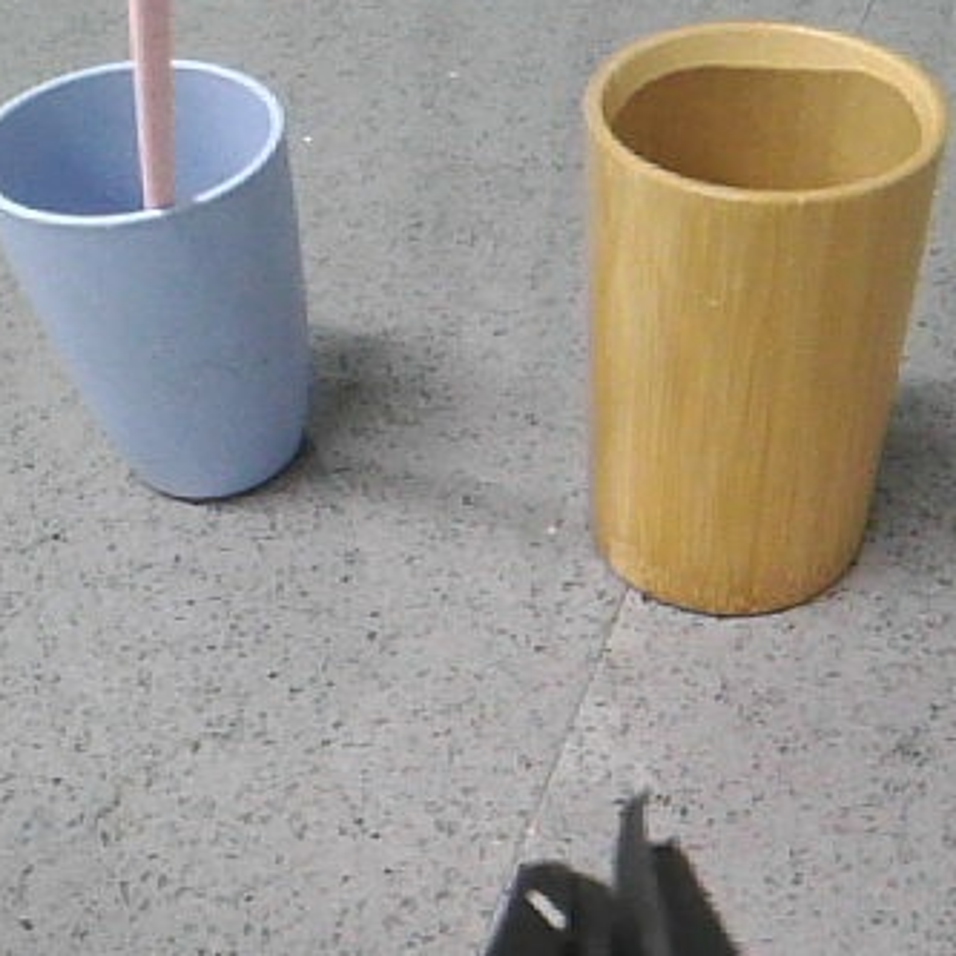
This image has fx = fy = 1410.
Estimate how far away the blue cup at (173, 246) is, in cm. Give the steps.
True size ≈ 11.8 cm
Edges: (92, 70), (277, 469)
Size in pixels = sqrt((277 - 92)^2 + (469 - 70)^2) = 440 px
Depth = focal length * true size / size in pixels = 1410 * 11.8 / 440 = 37.8 cm
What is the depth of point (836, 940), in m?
0.323
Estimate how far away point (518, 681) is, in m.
0.375
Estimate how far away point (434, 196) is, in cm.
53.5
